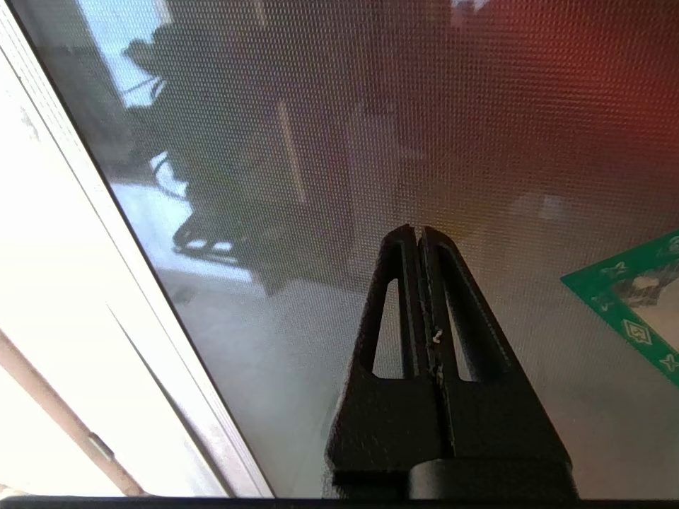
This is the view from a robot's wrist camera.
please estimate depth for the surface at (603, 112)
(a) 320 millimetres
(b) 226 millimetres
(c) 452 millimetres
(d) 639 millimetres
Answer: (b)
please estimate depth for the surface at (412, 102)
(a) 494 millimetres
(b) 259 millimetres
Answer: (b)
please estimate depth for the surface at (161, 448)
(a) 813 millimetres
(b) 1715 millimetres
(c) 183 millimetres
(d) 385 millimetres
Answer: (a)
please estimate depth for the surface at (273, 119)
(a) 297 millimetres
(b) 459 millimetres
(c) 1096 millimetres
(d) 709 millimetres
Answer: (a)
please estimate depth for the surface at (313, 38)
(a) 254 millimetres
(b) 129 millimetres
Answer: (a)
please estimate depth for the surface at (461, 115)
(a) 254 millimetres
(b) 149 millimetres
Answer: (a)
